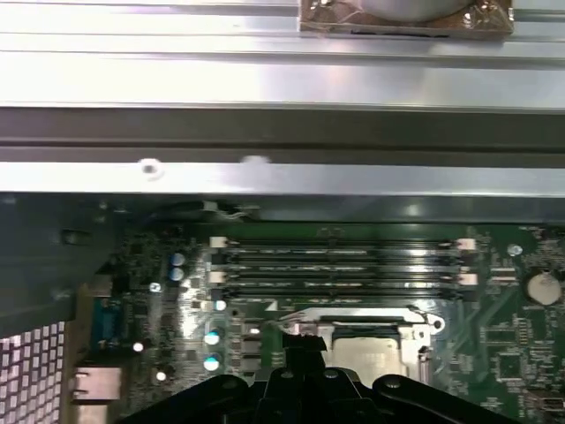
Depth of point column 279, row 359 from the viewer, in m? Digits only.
0.217
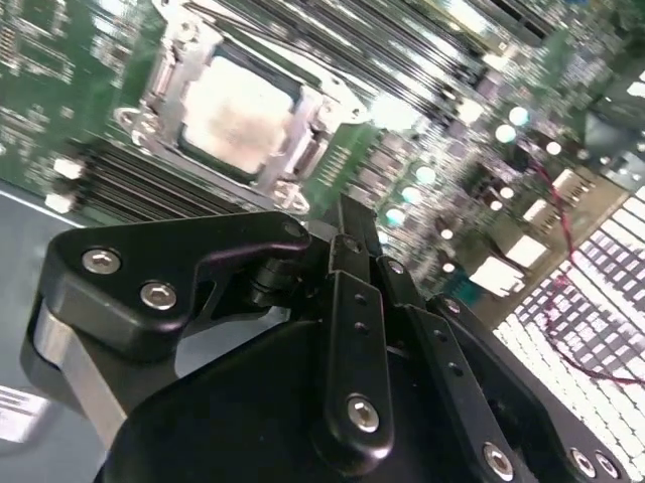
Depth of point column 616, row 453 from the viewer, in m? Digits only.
0.139
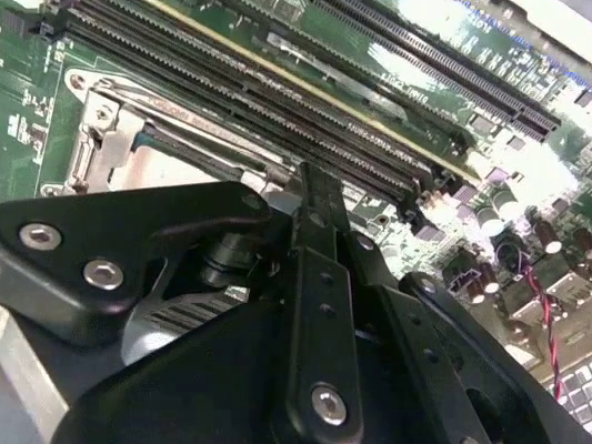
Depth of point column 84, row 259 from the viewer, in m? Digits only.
0.072
